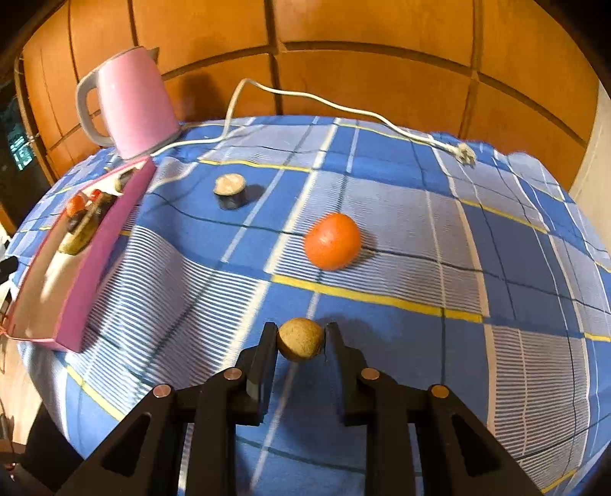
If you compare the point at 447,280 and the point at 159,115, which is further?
the point at 159,115

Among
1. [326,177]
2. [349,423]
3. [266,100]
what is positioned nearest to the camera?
[349,423]

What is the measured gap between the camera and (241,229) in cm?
20.4

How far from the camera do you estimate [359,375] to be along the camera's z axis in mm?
75

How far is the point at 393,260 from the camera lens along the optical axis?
0.175m

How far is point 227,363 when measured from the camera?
0.419ft

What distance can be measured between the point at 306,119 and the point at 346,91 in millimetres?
103

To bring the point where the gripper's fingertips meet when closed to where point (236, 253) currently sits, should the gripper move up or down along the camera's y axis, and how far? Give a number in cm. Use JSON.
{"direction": "up", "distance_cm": 4.6}

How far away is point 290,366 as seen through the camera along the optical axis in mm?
127

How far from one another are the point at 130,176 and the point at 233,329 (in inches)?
10.40

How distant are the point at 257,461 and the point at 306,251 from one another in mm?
136

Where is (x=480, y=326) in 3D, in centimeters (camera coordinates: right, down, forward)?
(13.3, 4.5, 13.1)

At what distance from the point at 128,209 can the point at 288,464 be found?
0.972 feet

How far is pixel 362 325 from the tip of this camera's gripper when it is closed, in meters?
0.040

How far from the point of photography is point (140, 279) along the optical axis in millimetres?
139

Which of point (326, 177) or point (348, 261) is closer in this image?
point (348, 261)

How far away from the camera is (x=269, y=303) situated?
155mm

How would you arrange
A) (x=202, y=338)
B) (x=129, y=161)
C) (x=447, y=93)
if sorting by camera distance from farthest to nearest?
(x=129, y=161) → (x=447, y=93) → (x=202, y=338)

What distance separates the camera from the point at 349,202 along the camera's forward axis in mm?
222

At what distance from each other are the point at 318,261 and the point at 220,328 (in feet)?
0.260

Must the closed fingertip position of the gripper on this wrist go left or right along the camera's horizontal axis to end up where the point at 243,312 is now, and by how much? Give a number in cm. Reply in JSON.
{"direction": "left", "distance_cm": 3.9}

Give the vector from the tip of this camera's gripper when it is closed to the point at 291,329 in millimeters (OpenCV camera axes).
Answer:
(-5, -7, -22)

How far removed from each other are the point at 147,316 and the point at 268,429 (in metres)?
0.098

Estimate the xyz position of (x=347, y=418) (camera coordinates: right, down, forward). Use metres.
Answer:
(0.015, 0.049, 0.062)

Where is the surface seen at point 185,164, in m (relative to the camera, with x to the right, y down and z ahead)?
(-0.169, -0.148, 0.291)

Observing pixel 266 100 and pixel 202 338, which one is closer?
pixel 202 338

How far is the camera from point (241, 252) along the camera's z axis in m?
0.186
